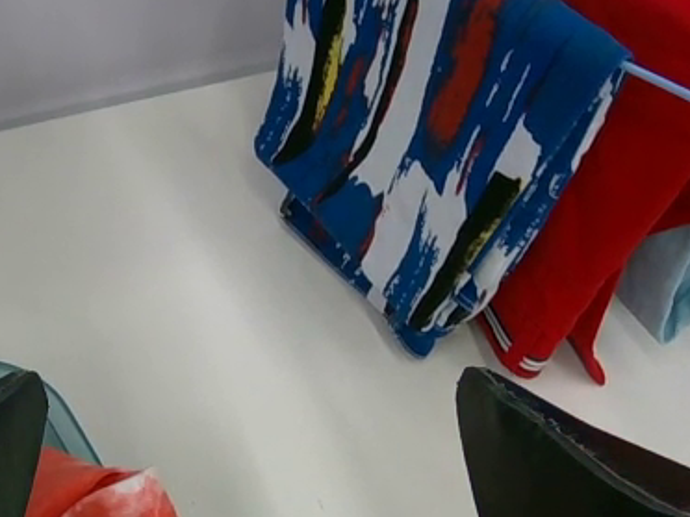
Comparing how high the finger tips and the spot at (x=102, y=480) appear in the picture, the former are higher.
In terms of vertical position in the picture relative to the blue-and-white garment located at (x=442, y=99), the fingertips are further down.
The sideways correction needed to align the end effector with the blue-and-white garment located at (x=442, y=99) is 11.0cm right.
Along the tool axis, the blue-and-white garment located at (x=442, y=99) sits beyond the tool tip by 27.2cm.
